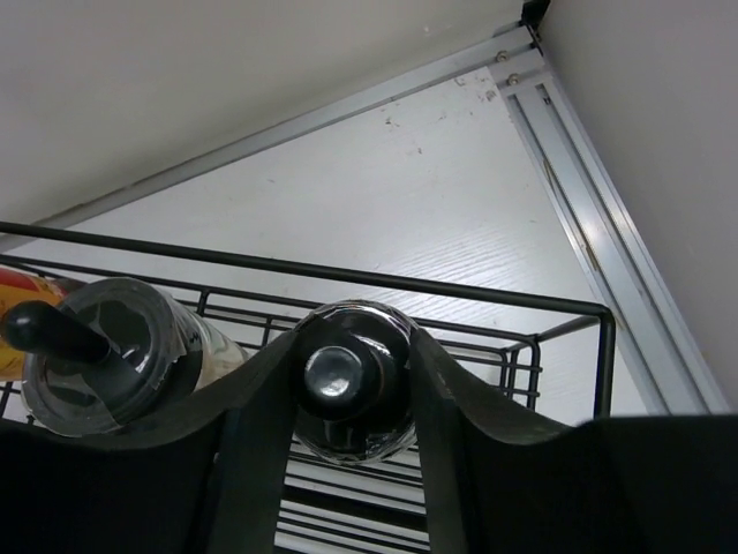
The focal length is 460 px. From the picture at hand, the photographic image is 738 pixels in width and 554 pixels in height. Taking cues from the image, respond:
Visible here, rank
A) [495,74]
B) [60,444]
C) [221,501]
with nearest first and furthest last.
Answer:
[60,444]
[221,501]
[495,74]

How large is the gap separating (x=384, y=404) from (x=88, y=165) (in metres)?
0.453

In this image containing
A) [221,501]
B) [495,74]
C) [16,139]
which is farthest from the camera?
[495,74]

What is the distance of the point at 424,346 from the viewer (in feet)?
0.405

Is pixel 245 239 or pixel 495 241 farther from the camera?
pixel 245 239

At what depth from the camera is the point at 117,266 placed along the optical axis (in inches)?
18.16

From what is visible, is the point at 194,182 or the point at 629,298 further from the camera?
the point at 194,182

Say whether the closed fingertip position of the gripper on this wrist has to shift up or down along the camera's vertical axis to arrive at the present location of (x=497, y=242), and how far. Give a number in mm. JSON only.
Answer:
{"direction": "up", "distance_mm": 53}

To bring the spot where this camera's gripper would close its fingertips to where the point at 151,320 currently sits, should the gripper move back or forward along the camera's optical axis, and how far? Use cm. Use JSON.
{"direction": "forward", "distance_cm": 2.3}

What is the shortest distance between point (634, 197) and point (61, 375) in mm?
464

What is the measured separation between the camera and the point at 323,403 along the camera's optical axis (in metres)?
0.124

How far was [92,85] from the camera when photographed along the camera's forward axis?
36.7 centimetres

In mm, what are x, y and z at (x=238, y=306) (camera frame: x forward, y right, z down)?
(436, -127, 25)

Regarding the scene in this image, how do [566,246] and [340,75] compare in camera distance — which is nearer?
[566,246]

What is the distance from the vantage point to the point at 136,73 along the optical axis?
370mm

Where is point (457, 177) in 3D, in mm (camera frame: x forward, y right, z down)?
(434, 82, -98)

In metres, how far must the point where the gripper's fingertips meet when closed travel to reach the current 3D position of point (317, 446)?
0.035

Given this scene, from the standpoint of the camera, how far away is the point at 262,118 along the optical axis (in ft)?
1.545

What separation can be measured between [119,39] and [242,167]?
0.516ft

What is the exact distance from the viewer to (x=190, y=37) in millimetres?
356

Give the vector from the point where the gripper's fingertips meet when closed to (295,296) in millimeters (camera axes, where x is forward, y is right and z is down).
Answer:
(281, -66, -4)

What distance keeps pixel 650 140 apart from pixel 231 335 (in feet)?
1.364

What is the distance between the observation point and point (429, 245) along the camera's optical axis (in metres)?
0.423

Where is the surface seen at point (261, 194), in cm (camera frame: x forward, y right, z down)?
(45.9, -11.1, -8.6)

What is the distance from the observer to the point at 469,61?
0.474m

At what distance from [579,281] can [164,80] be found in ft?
1.316

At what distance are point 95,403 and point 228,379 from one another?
94mm
